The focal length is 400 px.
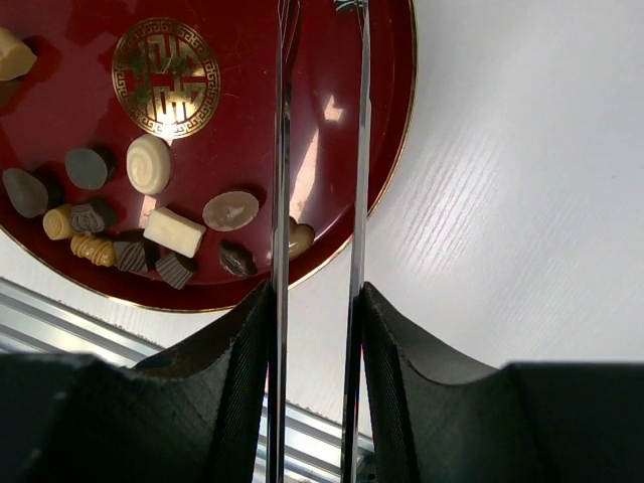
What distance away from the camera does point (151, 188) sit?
255 mm

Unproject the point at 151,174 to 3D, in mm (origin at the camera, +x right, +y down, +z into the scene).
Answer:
(-110, -42, 250)

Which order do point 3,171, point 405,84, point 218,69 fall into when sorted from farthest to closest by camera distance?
1. point 3,171
2. point 218,69
3. point 405,84

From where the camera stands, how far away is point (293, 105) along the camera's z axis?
24.2cm

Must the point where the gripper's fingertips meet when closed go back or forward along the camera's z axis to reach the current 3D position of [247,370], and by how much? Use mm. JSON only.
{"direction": "back", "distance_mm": 64}

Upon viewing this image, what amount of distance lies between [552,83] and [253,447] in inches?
9.65

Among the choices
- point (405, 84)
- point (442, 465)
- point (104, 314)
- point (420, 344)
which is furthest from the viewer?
point (104, 314)

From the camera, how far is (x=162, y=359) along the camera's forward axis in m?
0.073

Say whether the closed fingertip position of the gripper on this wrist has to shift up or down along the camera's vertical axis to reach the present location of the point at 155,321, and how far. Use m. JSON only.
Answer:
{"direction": "down", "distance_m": 0.045}

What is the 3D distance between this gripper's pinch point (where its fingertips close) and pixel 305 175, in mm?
122

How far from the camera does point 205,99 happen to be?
24.5 cm

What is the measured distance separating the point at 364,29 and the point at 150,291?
0.221 meters

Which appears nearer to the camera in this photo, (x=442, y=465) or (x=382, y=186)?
(x=442, y=465)

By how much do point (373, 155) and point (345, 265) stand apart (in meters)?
0.079

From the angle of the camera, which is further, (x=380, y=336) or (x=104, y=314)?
(x=104, y=314)

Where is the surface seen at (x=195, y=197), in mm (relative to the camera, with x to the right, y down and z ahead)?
(-87, -29, 267)

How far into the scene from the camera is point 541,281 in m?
0.267

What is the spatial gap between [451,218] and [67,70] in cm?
26.3

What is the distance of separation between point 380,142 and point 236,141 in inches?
3.59

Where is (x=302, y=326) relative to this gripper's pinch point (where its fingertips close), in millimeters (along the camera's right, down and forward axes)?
(-13, 46, 148)

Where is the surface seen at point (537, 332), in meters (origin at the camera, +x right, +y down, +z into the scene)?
(0.154, 0.066, 0.280)

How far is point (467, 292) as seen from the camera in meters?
0.275

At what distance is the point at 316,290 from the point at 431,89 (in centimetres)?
15.3

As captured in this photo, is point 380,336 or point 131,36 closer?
point 380,336

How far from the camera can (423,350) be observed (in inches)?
3.23

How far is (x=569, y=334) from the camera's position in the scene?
10.96 inches

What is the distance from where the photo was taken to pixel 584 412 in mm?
32
